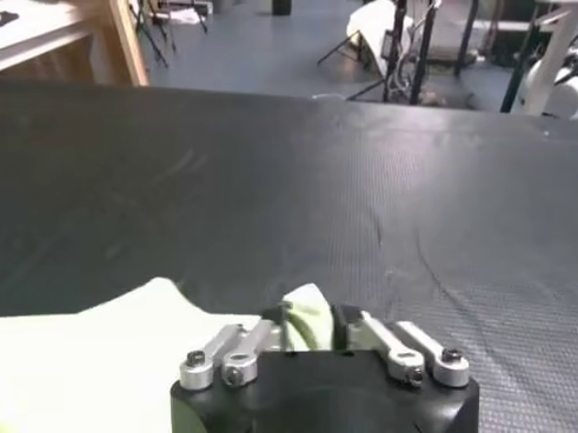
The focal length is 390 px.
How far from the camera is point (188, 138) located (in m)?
0.409

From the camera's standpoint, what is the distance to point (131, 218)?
0.306m

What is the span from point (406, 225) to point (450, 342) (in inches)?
4.05

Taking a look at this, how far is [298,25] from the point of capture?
4.196 m

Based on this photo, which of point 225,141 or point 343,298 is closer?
point 343,298

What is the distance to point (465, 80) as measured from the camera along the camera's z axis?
282.1 centimetres

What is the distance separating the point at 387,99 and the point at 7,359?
217.4 centimetres

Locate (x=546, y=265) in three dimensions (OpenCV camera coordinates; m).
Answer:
(0.177, 0.034, 0.262)

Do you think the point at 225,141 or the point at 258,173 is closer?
the point at 258,173

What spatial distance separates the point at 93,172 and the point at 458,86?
2.883 metres

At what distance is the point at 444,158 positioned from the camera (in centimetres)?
37.6

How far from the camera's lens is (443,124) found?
43.4 centimetres

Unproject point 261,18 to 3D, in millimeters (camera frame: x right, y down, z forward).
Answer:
(-309, -2268, 4452)

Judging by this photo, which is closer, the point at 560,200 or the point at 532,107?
the point at 560,200

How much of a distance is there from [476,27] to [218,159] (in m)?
3.775

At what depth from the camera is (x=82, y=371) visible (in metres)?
0.230

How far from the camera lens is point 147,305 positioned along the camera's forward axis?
0.250 metres
